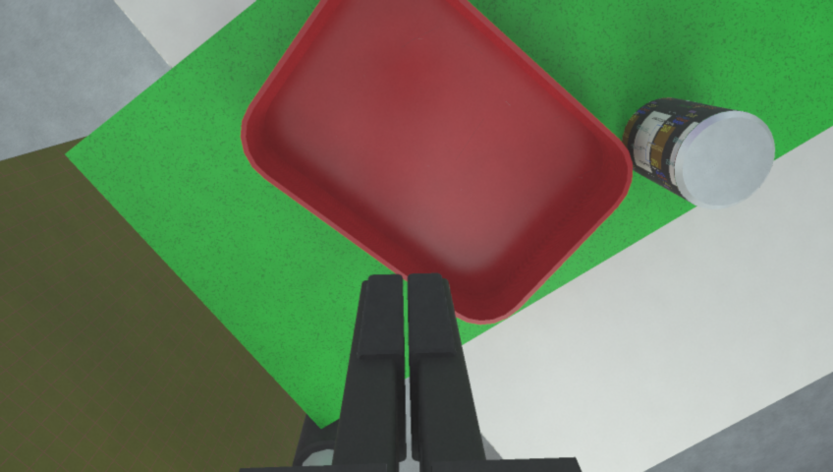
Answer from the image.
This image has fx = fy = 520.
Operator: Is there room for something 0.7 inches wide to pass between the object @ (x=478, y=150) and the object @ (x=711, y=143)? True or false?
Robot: False.
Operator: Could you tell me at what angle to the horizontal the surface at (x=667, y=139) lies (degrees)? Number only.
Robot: 90
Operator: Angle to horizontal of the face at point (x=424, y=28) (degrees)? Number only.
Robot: 0
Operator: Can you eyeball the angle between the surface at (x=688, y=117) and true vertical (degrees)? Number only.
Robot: 0
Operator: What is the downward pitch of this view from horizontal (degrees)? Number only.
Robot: 70
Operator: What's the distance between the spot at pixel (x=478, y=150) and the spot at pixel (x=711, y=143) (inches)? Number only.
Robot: 7.5
